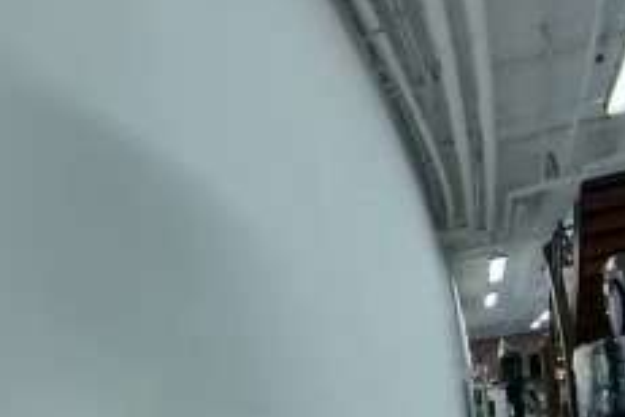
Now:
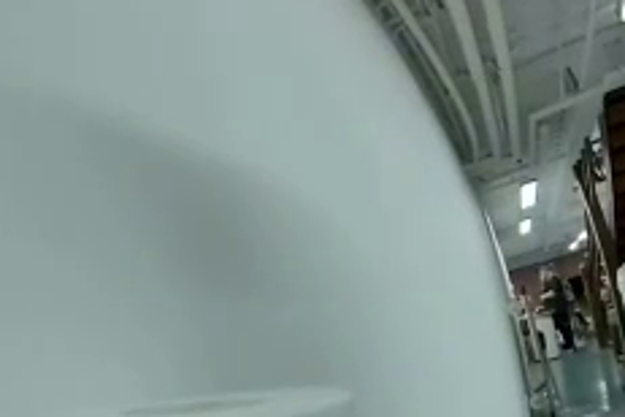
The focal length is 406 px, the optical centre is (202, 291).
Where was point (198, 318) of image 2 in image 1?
[146, 292]
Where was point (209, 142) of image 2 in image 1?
[184, 152]
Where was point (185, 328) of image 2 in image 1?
[133, 297]
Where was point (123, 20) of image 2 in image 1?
[130, 37]
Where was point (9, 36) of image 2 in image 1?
[34, 31]
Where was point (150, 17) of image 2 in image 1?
[154, 39]
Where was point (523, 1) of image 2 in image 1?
[517, 84]
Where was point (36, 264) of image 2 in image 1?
[20, 213]
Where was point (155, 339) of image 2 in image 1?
[106, 299]
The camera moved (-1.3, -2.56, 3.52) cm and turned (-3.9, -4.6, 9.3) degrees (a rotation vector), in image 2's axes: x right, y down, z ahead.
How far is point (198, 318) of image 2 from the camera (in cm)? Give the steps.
Match in image 1: (146, 292)
Lens distortion: small
Without the rotation = (146, 292) rotated by (3.9, 4.6, -9.3) degrees = (177, 271)
Disparity in y = 271 − 318 = -47 px
Pixels from centre = 271 − 291 = -20 px
Depth = (focal length × move down − pixels from centre × move ahead) / disparity = (406 × (-2.56) − (-20) × 3.52) / (-47) = (-1039.36 − (-70.4)) / (-47) = -968.96 / (-47) = 20.6 cm
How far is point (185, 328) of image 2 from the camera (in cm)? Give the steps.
Match in image 1: (133, 297)
Lens distortion: small
Without the rotation = (133, 297) rotated by (3.9, 4.6, -9.3) degrees = (166, 278)
Disparity in y = 278 − 328 = -50 px
Pixels from centre = 278 − 291 = -13 px
Depth = (focal length × move down − pixels from centre × move ahead) / disparity = (406 × (-2.56) − (-13) × 3.52) / (-50) = (-1039.36 − (-45.76)) / (-50) = -993.6 / (-50) = 19.9 cm
